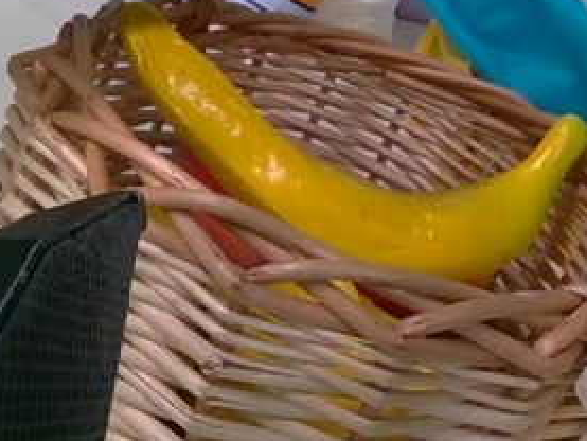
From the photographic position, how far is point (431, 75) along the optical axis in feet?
1.086

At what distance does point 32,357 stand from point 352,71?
0.284 metres

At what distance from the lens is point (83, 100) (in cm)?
19.8

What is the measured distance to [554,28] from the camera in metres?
0.402

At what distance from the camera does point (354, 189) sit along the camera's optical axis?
26.2 cm

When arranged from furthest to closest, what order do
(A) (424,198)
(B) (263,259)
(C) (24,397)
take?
(A) (424,198)
(B) (263,259)
(C) (24,397)

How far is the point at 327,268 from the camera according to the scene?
16.9cm

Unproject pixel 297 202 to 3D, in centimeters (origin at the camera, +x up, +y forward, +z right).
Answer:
(0.6, 24.9, 0.2)

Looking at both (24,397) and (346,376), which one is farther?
(346,376)

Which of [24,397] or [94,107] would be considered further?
[94,107]

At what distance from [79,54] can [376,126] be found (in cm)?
14.5

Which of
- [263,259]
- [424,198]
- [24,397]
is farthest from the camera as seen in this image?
[424,198]

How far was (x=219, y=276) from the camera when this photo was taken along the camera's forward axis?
0.175 m

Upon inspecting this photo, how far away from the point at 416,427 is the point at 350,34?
0.194 m

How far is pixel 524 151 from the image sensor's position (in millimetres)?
309

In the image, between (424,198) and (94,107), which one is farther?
(424,198)

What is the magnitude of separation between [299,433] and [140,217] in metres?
0.098

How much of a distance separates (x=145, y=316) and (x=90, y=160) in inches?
1.42

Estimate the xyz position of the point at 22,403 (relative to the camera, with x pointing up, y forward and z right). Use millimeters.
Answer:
(-15, 69, -22)

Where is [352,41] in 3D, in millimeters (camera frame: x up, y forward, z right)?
(72, 337, 24)

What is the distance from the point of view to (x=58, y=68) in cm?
20.7

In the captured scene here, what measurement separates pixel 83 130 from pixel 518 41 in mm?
293

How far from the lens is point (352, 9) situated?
644 millimetres
